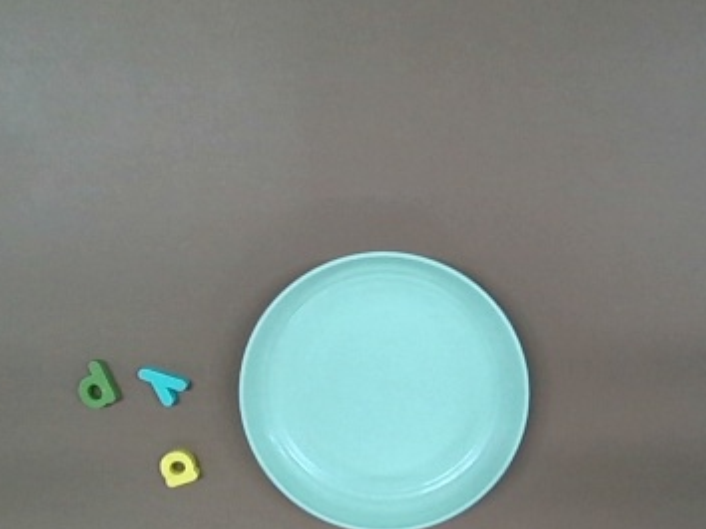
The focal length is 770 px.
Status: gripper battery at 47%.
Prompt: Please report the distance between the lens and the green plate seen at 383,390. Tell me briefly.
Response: About 54.3 cm from the camera.

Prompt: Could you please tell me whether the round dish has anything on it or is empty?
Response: It is empty.

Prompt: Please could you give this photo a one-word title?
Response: Tableware

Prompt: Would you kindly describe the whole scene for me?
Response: A pale turquoise plate rests on a plain brownish-grey surface, near the bottom of the view. To its left are three small letter-shaped pieces in green, blue and yellow. The rest of the surface is bare.

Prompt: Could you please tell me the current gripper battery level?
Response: The gripper battery is at 47%.

